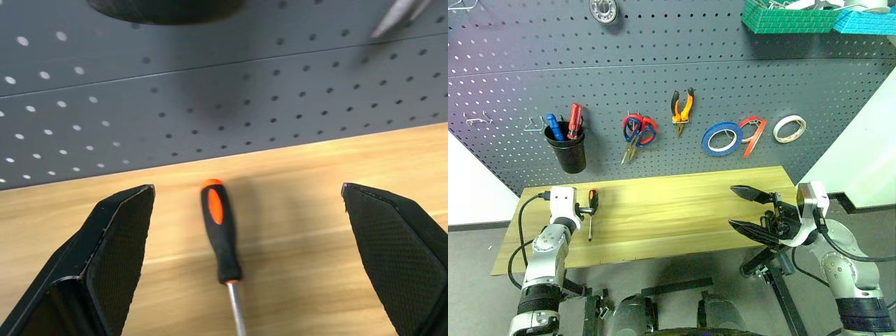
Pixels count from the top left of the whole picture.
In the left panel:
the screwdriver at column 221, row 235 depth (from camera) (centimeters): 20.9
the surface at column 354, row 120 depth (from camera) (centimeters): 27.4
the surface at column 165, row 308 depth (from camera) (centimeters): 19.6
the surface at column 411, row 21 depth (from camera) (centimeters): 20.4
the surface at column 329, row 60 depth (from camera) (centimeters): 22.2
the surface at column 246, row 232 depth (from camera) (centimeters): 23.0
